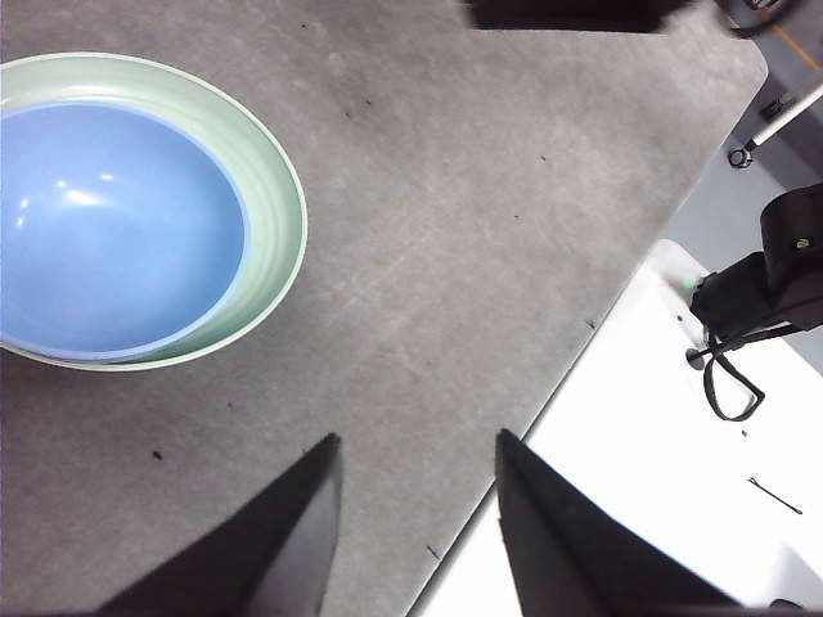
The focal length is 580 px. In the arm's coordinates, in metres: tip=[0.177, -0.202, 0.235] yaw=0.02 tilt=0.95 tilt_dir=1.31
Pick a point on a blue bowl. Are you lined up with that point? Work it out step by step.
Blue bowl: pixel (126, 230)
Where the gripper would land if lowered vertically: (271, 572)
Error right in the picture: about -0.103 m
Error up in the picture: about 0.159 m
Picture right, in the arm's axes = (cos(yaw), sin(yaw)) = (cos(0.02), sin(0.02)) = (1.000, 0.020)
Picture up, in the arm's axes = (-sin(yaw), cos(yaw)) = (-0.020, 1.000)
Move = error right * picture right + error up * picture up = -0.103 * (1.000, 0.020) + 0.159 * (-0.020, 1.000) = (-0.106, 0.157) m
Goal = tip + move = (0.177, -0.202) + (-0.106, 0.157) = (0.071, -0.045) m
Length of the move = sqrt((-0.106)^2 + 0.157^2) = 0.189 m
Lined up (within 0.02 m)? 0.189 >= 0.02, so no
